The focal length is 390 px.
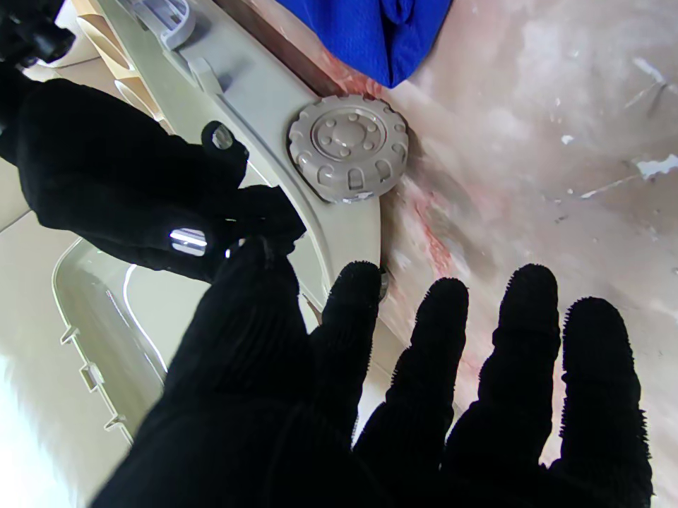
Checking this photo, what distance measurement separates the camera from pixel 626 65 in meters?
0.099

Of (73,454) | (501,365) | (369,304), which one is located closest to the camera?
(501,365)

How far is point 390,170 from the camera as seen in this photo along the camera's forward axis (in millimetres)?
177

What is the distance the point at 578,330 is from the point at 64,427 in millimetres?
532

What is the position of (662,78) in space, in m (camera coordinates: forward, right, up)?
(0.094, 0.083, 0.045)

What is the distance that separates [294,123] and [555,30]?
11.1cm

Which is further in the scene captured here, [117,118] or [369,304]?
[117,118]

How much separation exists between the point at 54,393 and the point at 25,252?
20.5 centimetres

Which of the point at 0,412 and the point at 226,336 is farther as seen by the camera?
the point at 0,412

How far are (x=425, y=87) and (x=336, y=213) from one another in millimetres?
69

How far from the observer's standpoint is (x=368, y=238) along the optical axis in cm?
22.3

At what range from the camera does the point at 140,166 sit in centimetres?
20.6

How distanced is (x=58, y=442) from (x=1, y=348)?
0.143 metres

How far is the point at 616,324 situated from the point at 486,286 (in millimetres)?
120

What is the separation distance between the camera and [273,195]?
23.8cm

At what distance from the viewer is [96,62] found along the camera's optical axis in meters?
0.673

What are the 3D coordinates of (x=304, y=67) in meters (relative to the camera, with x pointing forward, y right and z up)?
(0.241, -0.020, 0.115)

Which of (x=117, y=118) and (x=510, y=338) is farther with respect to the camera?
(x=117, y=118)

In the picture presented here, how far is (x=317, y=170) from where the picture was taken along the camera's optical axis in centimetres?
17.2

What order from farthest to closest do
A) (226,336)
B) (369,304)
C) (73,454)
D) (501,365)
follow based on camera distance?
(73,454)
(369,304)
(501,365)
(226,336)

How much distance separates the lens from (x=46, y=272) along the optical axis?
0.529 metres

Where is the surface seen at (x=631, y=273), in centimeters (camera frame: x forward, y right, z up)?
(13.6, 10.9, -0.7)

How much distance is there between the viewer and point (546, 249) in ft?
0.540
